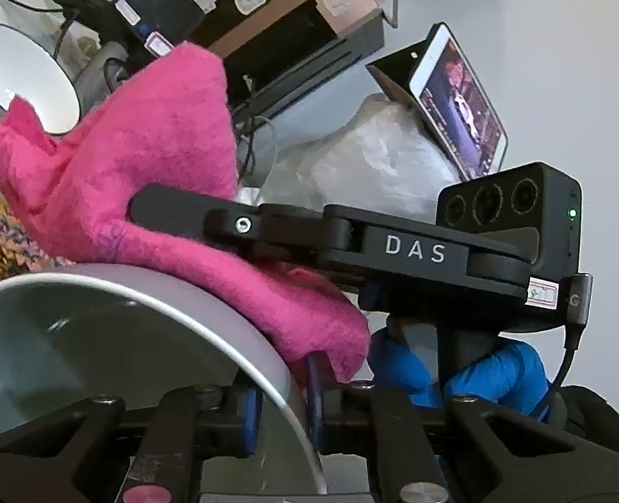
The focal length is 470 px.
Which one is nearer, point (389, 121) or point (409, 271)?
point (409, 271)

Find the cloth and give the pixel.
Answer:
(143, 165)

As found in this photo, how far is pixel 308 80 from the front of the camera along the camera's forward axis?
0.759 meters

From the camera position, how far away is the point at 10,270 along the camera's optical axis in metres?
0.252

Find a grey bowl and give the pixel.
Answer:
(124,340)

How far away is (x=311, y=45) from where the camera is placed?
0.631 m

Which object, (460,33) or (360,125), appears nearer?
(360,125)

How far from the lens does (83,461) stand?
0.217 feet

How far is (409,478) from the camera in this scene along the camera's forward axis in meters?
0.066

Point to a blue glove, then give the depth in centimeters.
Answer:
(506, 377), 22.3 centimeters

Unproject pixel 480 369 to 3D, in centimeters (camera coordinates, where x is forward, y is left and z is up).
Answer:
(21.6, -8.5, -5.8)

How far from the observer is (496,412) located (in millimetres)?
85

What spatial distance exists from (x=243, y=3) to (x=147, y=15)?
179 millimetres

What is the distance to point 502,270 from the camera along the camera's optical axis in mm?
172

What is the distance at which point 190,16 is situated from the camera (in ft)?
1.496

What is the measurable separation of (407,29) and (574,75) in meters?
0.319

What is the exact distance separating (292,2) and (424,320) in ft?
1.536

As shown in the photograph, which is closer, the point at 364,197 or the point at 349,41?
the point at 364,197

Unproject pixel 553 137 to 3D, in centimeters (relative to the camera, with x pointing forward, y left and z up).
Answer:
(73.2, -43.3, 20.0)

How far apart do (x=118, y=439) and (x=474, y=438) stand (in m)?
0.069

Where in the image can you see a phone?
[462,96]
